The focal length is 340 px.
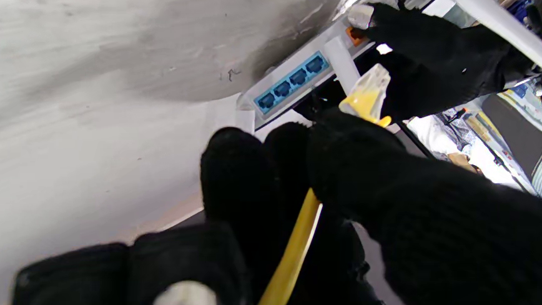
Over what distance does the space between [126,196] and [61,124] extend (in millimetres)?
192

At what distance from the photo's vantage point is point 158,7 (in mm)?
185

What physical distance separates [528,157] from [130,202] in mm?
1844

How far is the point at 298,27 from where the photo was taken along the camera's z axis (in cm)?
31.4

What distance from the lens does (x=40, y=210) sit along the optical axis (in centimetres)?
28.8

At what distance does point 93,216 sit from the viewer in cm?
37.6

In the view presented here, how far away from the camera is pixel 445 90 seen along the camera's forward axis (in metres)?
0.233

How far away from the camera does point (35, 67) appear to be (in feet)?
0.553

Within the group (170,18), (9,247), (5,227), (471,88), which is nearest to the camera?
(170,18)

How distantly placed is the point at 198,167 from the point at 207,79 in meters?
0.214

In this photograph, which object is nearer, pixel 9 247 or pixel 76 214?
pixel 9 247

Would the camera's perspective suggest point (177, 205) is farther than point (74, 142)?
Yes

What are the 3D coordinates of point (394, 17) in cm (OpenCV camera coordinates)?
(7.5, -8.1, 20.4)

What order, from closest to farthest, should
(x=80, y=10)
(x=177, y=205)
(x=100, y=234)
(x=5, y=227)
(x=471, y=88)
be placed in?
(x=80, y=10) < (x=471, y=88) < (x=5, y=227) < (x=100, y=234) < (x=177, y=205)

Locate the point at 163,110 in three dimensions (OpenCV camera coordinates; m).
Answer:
(-0.085, -0.033, 0.282)

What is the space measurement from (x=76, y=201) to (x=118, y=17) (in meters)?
0.210

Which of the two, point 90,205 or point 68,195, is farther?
point 90,205

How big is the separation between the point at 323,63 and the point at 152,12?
0.363ft

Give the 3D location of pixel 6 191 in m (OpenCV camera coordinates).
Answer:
(-0.175, 0.026, 0.236)

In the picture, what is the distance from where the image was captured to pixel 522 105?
1809 millimetres

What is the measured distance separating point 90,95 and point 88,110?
14 millimetres

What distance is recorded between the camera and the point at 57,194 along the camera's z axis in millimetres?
285

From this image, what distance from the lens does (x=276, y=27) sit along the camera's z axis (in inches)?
11.31
